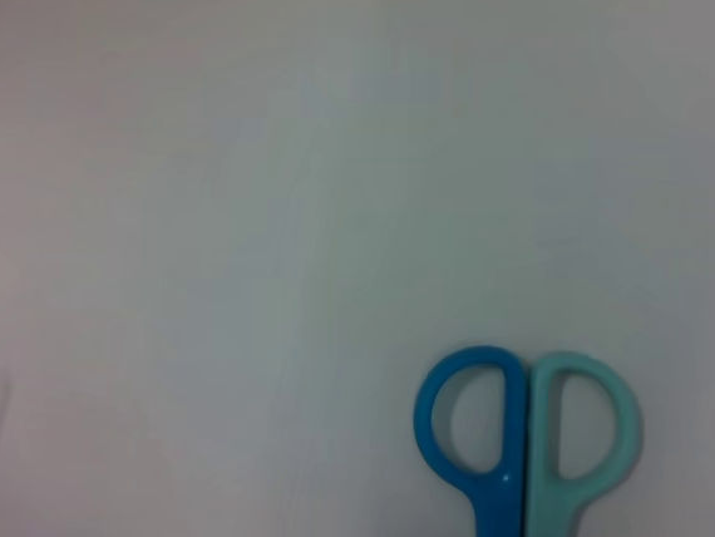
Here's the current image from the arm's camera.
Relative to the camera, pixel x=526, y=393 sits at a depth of 0.19 m.
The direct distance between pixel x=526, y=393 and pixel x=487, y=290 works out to 0.03 m.
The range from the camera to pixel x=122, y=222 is 0.20 m.
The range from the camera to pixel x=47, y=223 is 0.20 m.
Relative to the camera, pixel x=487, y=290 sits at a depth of 0.20 m.
